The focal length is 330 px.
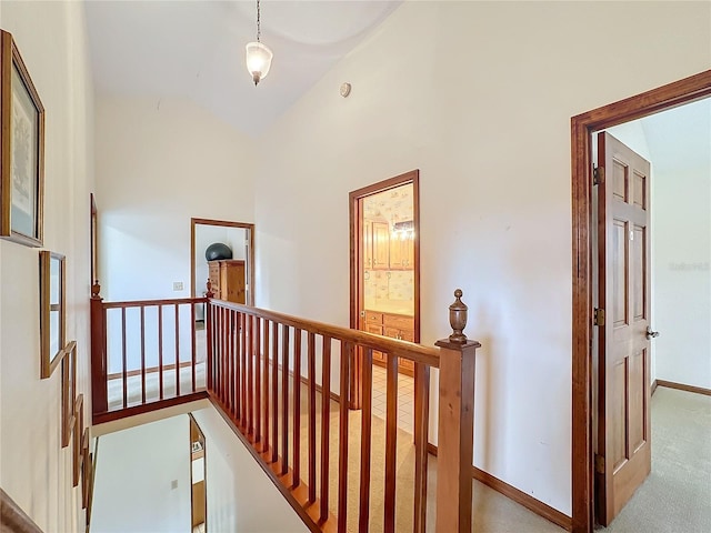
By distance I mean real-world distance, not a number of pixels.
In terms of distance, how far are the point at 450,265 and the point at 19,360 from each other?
6.74 feet

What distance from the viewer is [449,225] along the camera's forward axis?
224cm

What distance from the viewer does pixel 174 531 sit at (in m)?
5.11

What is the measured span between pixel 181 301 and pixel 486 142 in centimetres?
302

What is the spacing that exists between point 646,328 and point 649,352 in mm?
234

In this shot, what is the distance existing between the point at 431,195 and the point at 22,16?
2.05 m

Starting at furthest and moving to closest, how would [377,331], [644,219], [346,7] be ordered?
[377,331]
[346,7]
[644,219]

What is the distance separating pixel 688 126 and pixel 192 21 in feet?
14.5

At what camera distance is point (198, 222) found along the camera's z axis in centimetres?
450

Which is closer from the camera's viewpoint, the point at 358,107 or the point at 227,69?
the point at 358,107

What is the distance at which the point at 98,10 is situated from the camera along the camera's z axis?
2.81 metres

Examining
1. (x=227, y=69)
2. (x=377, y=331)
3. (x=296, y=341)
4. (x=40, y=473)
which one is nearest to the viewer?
(x=40, y=473)

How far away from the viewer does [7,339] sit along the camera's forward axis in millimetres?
723

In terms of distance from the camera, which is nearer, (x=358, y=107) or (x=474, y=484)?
(x=474, y=484)

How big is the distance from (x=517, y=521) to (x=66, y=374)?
2.27 metres

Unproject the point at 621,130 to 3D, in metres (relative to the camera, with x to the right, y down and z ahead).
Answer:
(1.66, -0.85, 2.09)

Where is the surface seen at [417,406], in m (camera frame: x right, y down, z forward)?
(0.25, 0.57, 1.36)

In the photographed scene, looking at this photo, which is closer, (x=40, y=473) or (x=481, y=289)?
(x=40, y=473)

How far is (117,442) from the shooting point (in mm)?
4320

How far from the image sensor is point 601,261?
1695mm

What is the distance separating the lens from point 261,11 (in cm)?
279

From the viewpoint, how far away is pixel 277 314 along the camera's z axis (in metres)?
2.03

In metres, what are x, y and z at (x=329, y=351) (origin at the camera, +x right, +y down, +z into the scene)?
(-0.13, 0.42, 1.64)
